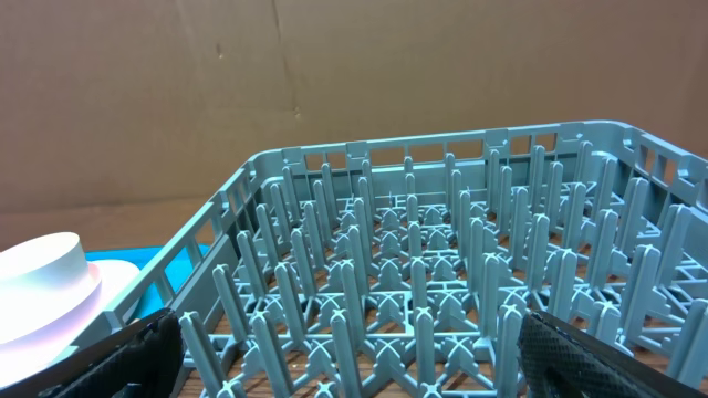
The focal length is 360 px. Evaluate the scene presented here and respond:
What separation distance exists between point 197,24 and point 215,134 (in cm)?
16.9

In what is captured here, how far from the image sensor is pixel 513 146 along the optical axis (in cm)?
48.5

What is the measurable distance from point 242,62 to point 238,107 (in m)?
0.072

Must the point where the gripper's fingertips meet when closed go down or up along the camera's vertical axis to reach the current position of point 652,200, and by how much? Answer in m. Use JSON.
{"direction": "up", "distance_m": 0.032}

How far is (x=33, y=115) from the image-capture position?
0.622 meters

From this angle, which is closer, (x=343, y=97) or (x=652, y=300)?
(x=652, y=300)

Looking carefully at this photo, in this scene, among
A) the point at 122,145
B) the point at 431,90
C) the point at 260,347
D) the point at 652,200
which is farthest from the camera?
the point at 122,145

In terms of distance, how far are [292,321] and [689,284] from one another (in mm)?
349

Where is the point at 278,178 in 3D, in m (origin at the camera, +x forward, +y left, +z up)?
(0.519, 0.105, 0.027)

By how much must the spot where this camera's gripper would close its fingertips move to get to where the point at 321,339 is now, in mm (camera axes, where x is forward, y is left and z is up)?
(209, 25, -86)

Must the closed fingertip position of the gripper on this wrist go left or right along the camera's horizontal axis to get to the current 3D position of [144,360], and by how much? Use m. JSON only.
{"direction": "left", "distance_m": 0.045}

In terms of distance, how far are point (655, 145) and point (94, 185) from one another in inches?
33.82

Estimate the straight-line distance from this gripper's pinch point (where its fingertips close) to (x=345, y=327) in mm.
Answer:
135

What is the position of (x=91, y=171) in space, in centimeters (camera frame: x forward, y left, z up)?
(65.9, 48.1, 4.8)

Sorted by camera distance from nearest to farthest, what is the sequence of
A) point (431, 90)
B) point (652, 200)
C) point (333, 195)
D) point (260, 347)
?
1. point (260, 347)
2. point (652, 200)
3. point (333, 195)
4. point (431, 90)

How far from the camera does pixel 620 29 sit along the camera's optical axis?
0.500 metres

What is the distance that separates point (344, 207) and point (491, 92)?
0.287 meters

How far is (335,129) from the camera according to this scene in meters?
0.592

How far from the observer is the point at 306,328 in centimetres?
31.2

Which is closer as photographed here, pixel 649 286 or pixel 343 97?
pixel 649 286

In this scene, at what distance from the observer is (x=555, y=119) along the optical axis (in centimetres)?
55.8

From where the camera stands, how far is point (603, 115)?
0.549 m

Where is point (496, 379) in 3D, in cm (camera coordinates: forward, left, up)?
(24.5, -10.0, -12.6)

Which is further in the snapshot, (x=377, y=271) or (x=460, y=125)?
(x=460, y=125)

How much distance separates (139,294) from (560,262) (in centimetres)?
30.7

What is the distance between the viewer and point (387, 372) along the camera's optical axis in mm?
273

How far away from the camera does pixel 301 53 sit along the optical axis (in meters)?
0.546
